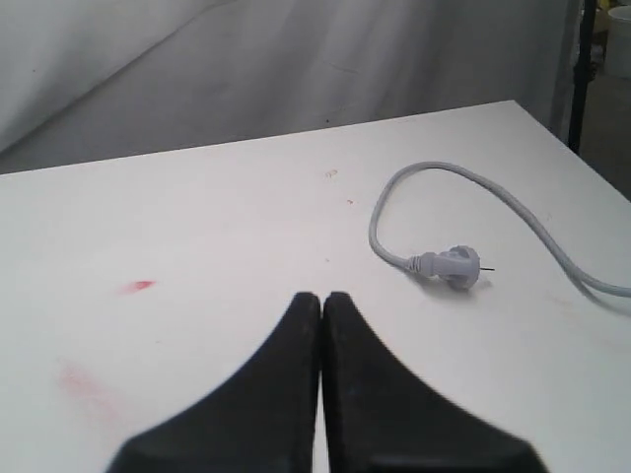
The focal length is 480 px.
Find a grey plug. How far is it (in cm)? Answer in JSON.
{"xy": [456, 266], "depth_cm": 37.9}
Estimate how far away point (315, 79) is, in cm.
94.9
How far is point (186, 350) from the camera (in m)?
0.39
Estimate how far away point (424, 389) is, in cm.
7.5
